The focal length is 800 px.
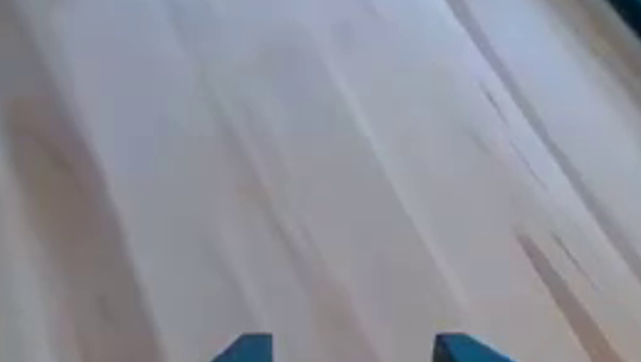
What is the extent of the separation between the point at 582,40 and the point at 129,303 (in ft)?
0.974

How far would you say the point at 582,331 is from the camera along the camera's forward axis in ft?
1.187

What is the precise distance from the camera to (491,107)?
17.31 inches

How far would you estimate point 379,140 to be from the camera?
42.1cm

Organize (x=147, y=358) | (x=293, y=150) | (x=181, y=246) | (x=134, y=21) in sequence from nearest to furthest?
1. (x=147, y=358)
2. (x=181, y=246)
3. (x=293, y=150)
4. (x=134, y=21)

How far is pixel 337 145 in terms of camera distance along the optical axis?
16.43 inches

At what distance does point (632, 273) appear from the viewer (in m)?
0.381

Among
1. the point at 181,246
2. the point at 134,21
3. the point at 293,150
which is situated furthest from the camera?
the point at 134,21

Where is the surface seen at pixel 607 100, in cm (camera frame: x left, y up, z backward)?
(-15.6, 4.3, -44.7)

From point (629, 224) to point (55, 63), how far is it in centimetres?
31.0

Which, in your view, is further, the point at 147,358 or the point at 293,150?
the point at 293,150

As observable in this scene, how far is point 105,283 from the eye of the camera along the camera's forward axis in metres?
0.359

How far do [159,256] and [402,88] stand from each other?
0.163 metres

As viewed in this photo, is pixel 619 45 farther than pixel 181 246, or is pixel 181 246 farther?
pixel 619 45

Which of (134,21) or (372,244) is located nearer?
(372,244)

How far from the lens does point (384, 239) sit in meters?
0.384

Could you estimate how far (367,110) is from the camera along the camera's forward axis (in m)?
0.433

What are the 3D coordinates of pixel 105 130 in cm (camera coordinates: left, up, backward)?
(11.1, 2.6, -41.2)

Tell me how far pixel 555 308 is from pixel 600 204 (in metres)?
0.067

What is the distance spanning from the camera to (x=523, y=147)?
424 mm

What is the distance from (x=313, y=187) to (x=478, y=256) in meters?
0.087

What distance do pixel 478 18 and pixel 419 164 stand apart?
0.117m

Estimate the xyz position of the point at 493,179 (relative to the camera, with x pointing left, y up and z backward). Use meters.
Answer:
(-0.087, 0.000, -0.410)
